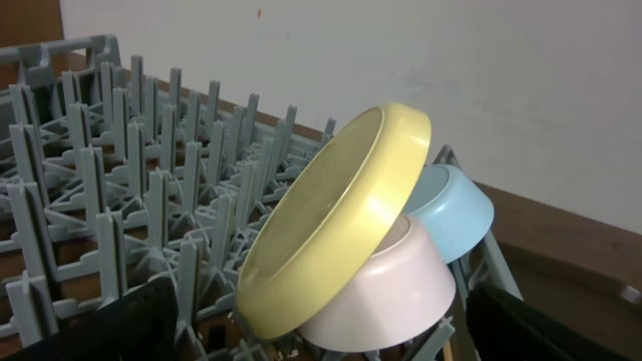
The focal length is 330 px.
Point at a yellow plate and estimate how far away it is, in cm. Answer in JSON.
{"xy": [335, 214], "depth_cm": 14.9}
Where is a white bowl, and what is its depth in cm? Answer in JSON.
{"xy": [393, 301], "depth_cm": 18.8}
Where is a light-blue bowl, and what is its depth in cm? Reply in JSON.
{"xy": [451, 206], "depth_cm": 27.1}
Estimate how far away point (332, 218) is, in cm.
15.0
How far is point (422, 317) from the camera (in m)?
0.19
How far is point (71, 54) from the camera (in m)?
0.40
